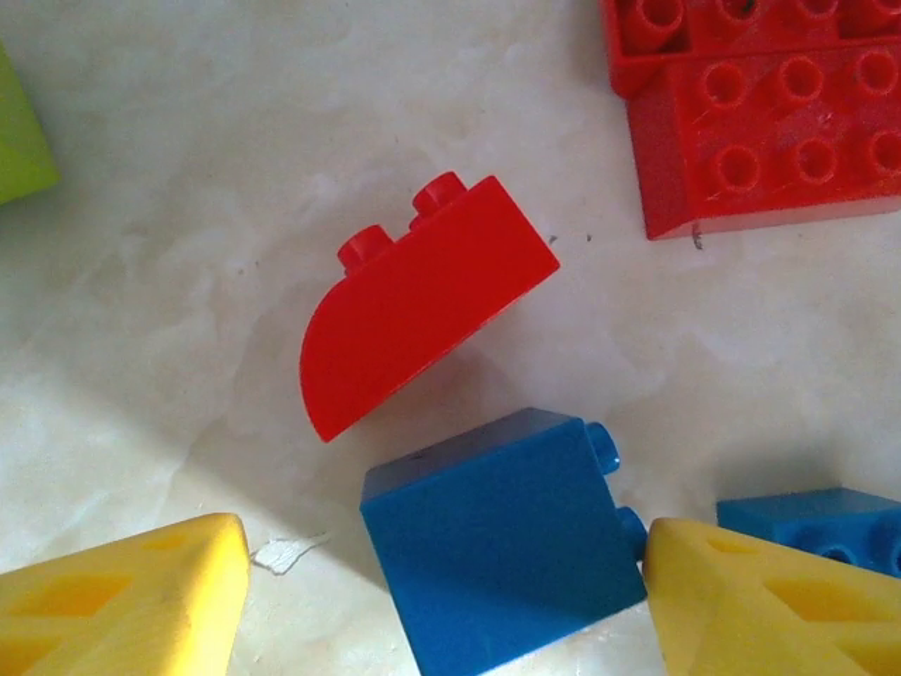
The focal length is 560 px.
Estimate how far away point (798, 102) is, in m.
0.10
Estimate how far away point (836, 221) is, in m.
0.13
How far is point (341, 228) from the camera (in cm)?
11.9
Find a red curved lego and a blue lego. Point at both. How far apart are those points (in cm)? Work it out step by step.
Red curved lego: at (416, 302), depth ≈ 8.8 cm
Blue lego: at (493, 541), depth ≈ 8.7 cm
Difference across the image ≈ 4.0 cm
Depth difference = 8.8 - 8.7 = 0.1 cm
Straight-line distance = sqrt(difference across the image^2 + depth difference^2) = sqrt(4.0^2 + 0.1^2) = 4.0 cm
